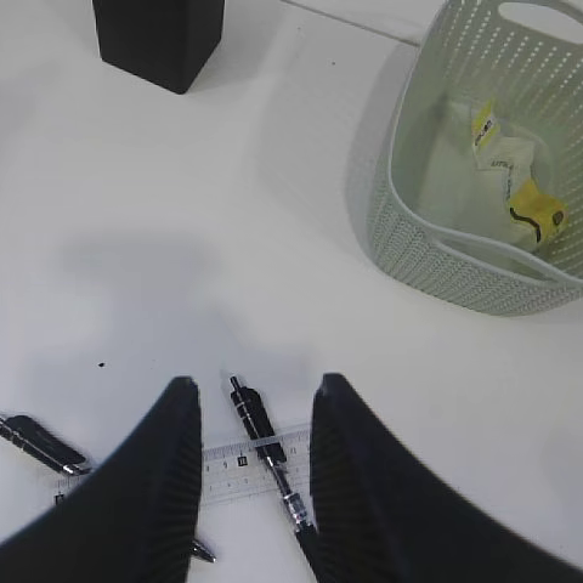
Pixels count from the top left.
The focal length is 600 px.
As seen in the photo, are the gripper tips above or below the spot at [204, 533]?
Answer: Above.
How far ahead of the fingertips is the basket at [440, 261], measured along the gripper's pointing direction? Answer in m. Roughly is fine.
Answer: ~0.22m.
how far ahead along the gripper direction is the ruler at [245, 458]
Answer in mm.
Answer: ~166mm.
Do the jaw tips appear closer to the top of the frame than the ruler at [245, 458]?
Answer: Yes.
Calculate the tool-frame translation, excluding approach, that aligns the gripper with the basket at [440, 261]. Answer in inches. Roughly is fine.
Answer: 4in to the right, 3in down.
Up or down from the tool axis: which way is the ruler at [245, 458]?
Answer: Down.
